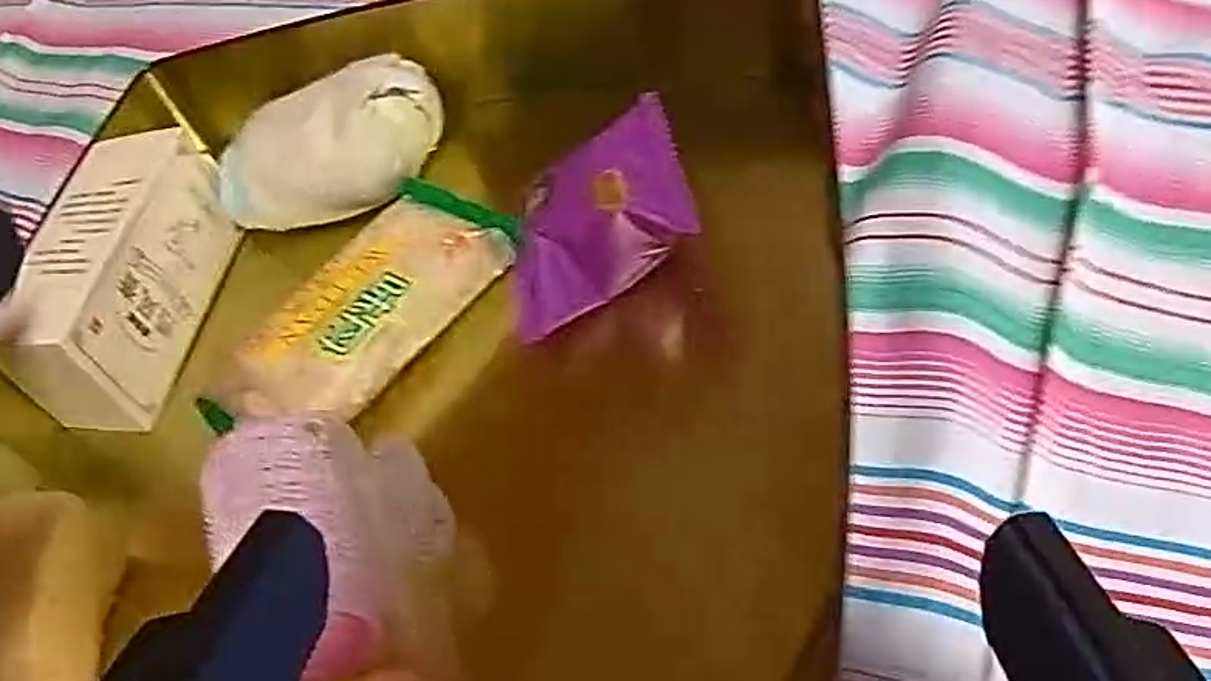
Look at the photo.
By true physical size, the smaller of the white carton seen at (120, 282) and the purple snack packet is the purple snack packet.
In this photo, the way the gold tray seen at (655, 568) must go, left or right, to reach the yellow biscuit pack is left.
Going from the white carton seen at (120, 282) to the purple snack packet seen at (600, 236) in camera left/right, up/down and forward/back terms: 15.8 cm right, 1.4 cm up and 1.6 cm back.
